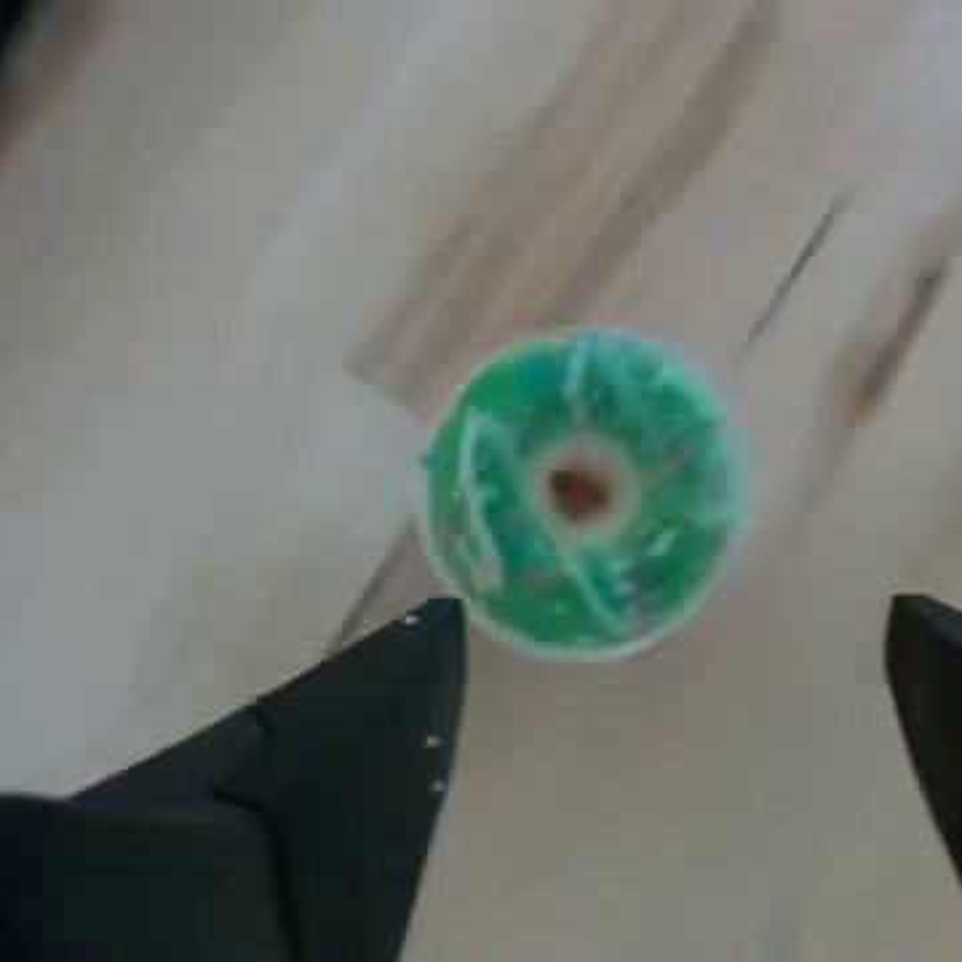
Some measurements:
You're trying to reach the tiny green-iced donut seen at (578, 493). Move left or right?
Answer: Hmm, left.
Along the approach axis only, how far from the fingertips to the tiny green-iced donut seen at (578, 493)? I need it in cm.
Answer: Roughly 2.3 cm ahead of the tips.
